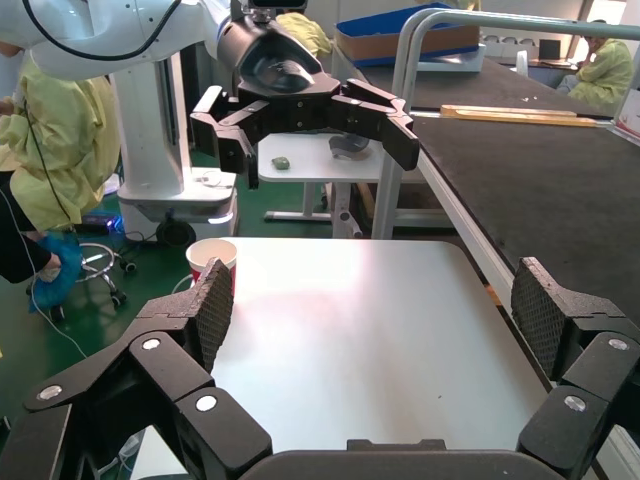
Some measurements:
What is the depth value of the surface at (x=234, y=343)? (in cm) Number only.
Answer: 69.3
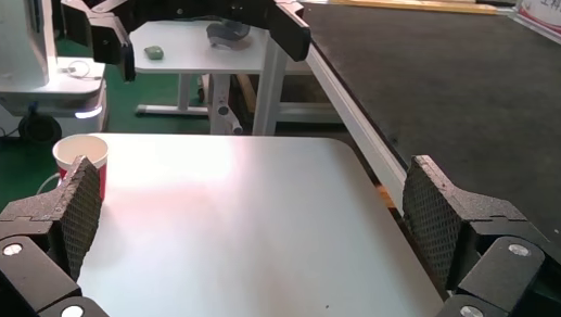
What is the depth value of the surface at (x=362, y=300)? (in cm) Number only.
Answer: 65.1
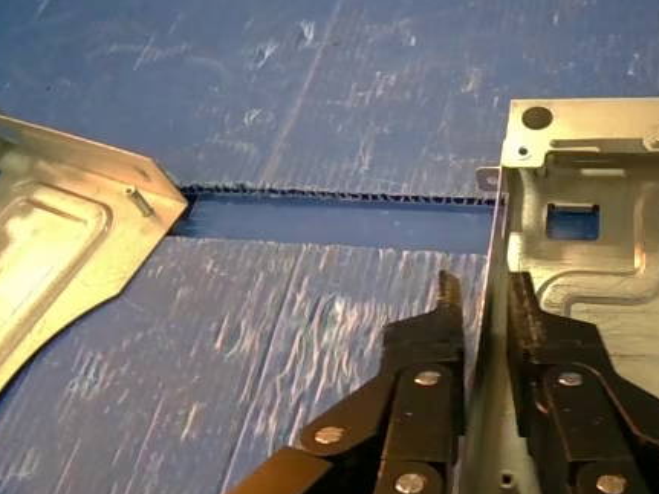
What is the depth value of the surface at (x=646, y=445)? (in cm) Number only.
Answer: 9.1
